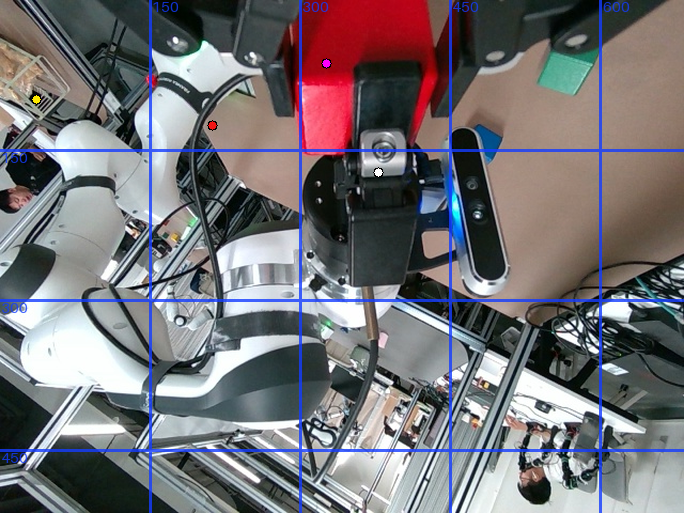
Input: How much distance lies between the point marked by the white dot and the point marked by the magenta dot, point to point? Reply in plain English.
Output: About 41 mm apart.
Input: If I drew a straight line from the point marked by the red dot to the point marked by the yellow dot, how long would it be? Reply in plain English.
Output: Close to 1304 mm.
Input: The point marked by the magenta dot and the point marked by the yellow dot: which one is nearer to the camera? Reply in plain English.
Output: I'd say the point marked by the magenta dot.
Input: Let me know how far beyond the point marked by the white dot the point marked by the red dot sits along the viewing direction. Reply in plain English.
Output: 1142 mm.
